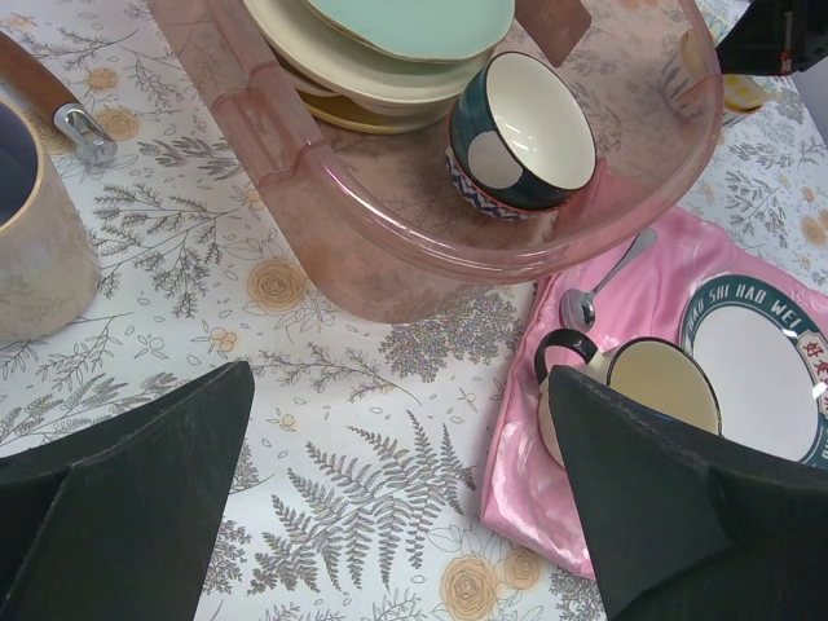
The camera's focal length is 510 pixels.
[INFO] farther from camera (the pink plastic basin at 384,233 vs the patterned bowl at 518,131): patterned bowl
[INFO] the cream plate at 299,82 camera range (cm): 35.7
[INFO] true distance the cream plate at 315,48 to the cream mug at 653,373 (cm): 32.0
